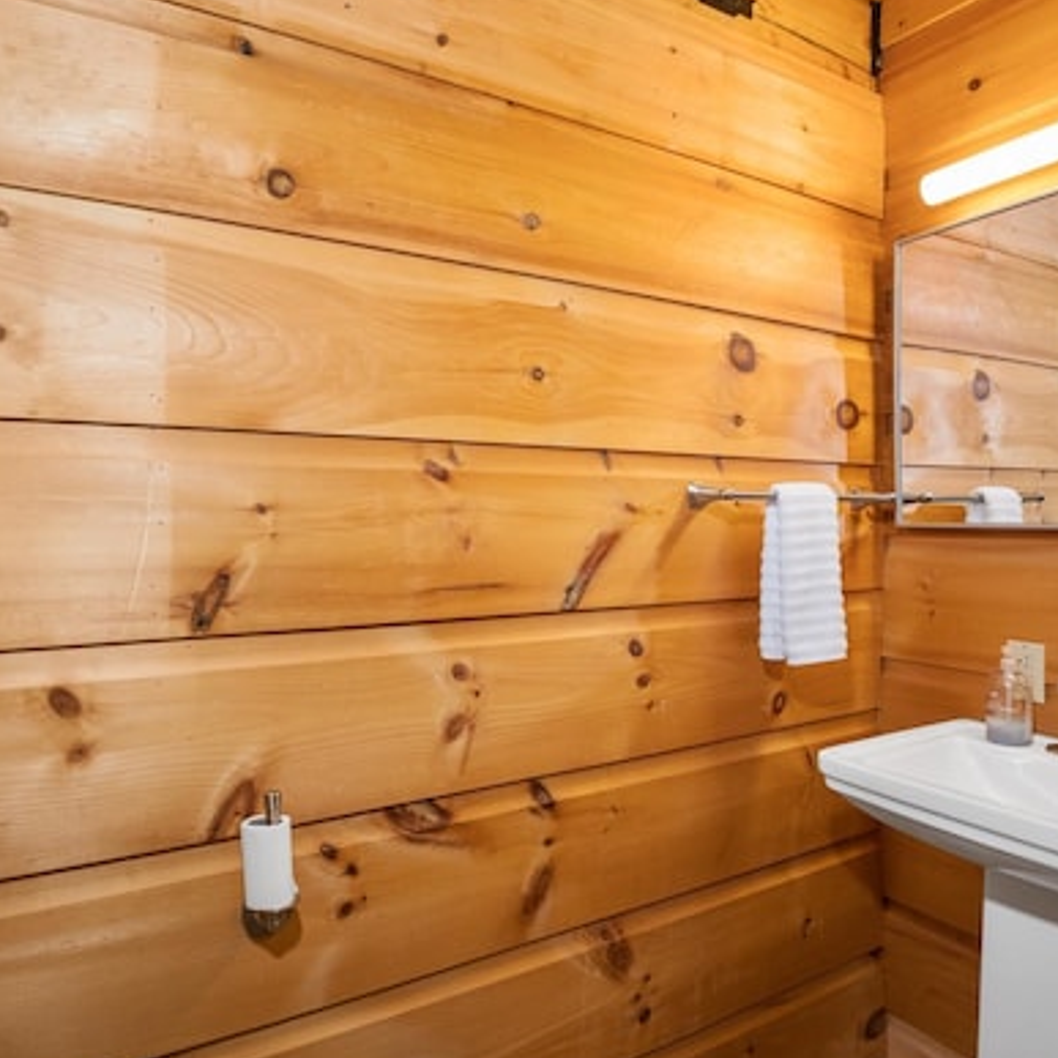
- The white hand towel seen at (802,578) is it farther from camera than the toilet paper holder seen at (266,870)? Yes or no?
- yes
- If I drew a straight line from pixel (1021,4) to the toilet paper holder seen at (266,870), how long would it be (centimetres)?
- 185.1 centimetres
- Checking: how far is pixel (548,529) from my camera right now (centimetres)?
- 159.0 centimetres
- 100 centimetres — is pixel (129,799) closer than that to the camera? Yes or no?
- no
